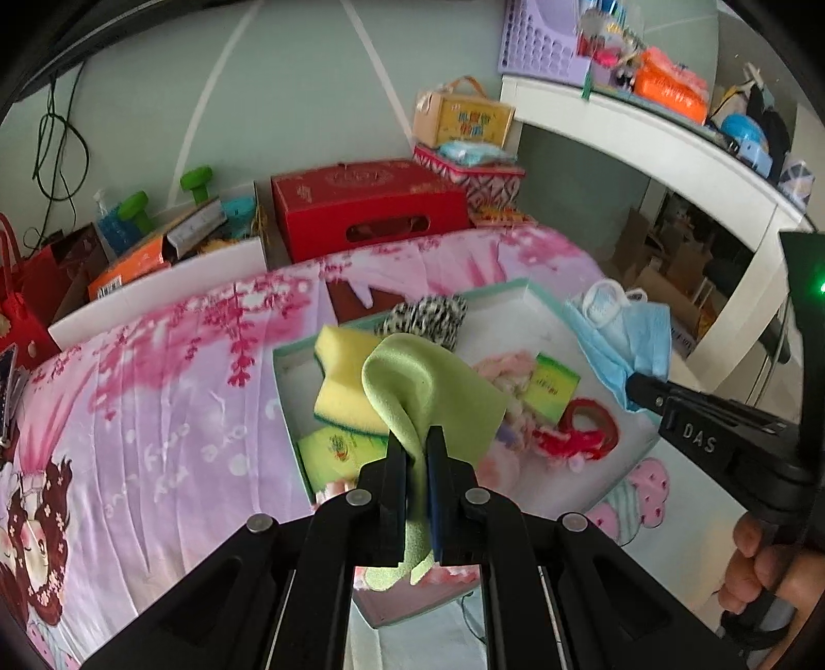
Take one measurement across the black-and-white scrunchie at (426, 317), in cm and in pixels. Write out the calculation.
Real size ≈ 6.6 cm
Edges: (390, 311), (462, 324)
Apparent size = √((462 - 390)² + (324 - 311)²) = 73 px
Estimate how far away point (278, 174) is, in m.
0.561
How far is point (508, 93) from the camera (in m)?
0.539
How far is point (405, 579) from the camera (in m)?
0.167
